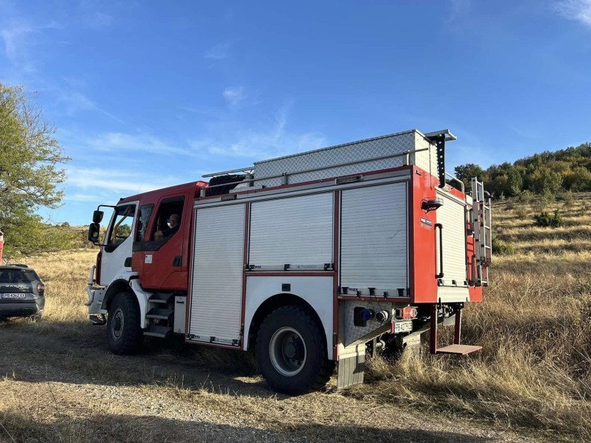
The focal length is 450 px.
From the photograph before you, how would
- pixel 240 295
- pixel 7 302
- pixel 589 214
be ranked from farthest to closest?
1. pixel 589 214
2. pixel 7 302
3. pixel 240 295

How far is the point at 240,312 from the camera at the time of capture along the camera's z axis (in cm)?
649

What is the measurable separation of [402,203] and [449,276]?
146 centimetres

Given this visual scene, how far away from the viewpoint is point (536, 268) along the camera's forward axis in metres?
13.3

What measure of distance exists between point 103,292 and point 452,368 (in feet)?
22.2

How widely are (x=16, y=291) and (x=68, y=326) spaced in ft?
6.35

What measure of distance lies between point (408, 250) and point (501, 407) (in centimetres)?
194

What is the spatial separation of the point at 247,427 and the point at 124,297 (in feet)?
16.1

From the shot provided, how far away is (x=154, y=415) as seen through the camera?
184 inches

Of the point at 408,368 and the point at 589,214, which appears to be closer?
the point at 408,368

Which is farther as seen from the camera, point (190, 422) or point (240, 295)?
point (240, 295)

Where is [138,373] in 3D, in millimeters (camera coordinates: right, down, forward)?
(-2338, 2269, 6692)

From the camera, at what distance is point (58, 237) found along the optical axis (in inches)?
786

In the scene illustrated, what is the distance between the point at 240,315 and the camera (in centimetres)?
646

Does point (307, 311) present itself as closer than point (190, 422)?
No

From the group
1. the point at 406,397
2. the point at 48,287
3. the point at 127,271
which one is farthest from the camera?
the point at 48,287

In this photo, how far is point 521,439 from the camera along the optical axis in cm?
417

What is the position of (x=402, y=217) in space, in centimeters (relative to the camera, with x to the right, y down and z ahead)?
(123, -5, 517)

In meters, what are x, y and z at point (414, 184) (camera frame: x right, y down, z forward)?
(1.37, -0.42, 5.17)

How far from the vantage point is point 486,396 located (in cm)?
517

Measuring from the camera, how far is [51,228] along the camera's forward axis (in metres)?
20.1

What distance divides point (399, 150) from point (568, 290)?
5.16 meters

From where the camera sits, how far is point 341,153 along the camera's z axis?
6075 mm
